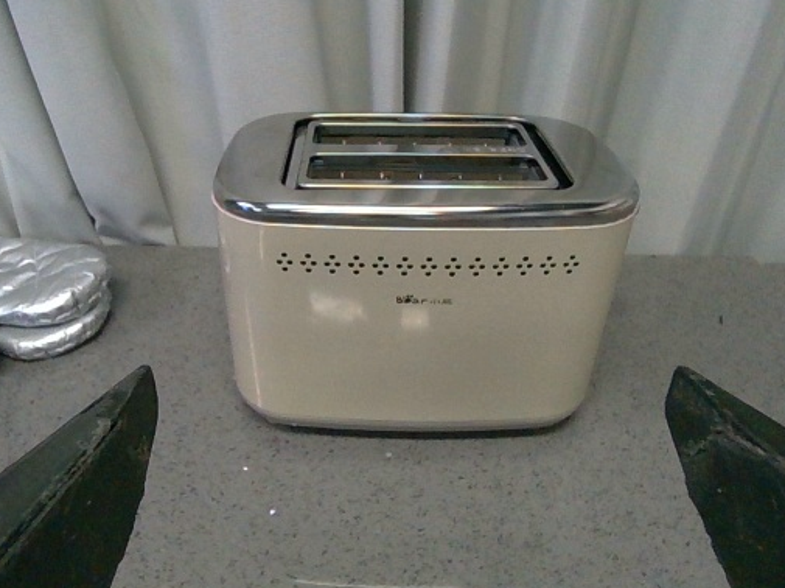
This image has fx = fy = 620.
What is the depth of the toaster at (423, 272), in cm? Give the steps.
Physical size ≈ 23.0 cm
Edge pixels: (223, 272), (617, 272)
Apparent size = 617 - 223 = 394 px
Depth = focal length · physical size / apparent size = 620 · 23.0 / 394 = 36.2 cm
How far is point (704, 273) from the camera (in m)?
0.60
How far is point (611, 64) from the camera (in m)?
0.58
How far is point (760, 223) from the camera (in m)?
0.65
